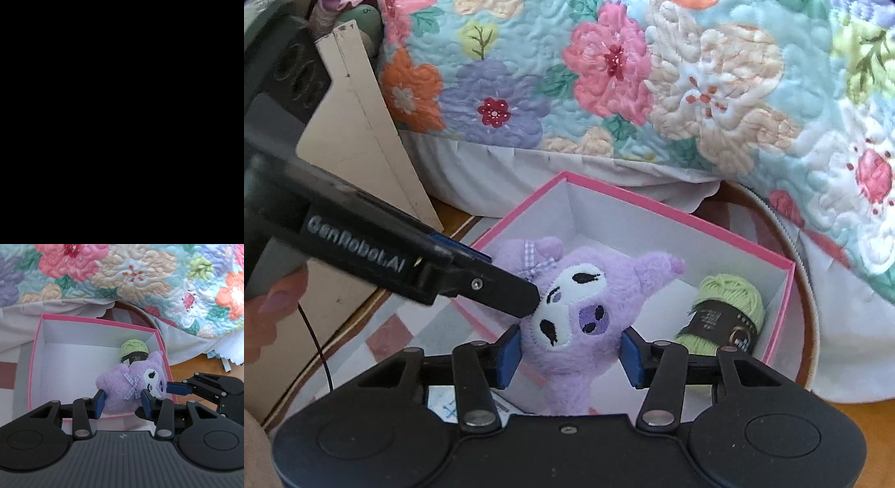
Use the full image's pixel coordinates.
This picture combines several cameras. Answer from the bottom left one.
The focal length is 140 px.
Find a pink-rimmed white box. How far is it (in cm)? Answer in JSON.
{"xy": [91, 322], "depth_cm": 29.2}
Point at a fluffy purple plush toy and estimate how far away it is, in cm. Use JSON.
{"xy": [121, 388], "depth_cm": 14.8}
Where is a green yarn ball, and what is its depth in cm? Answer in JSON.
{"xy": [135, 352], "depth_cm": 33.9}
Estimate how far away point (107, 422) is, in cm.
30.3
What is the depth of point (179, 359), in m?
0.468
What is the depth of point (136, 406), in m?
0.154
